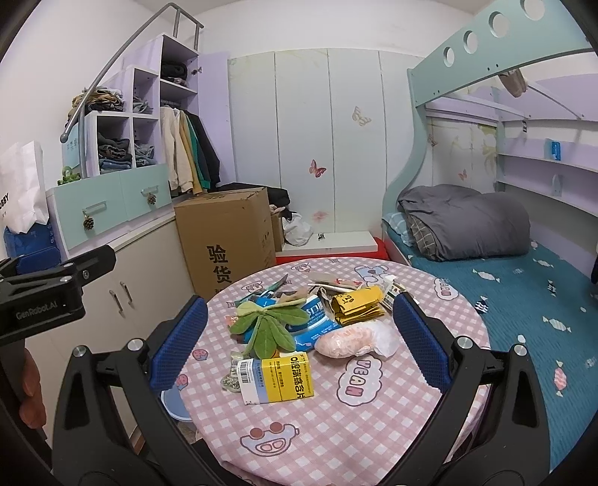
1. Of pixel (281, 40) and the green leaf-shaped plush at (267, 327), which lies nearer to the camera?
The green leaf-shaped plush at (267, 327) is nearer the lens.
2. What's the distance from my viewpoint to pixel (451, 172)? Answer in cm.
Close to 154.7 centimetres.
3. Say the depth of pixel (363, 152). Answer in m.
Pixel (363, 152) sits about 1.595 metres away.
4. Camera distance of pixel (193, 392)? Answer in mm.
244 millimetres or so.
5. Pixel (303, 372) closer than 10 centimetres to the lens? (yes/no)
No
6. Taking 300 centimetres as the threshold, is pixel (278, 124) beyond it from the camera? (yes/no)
No
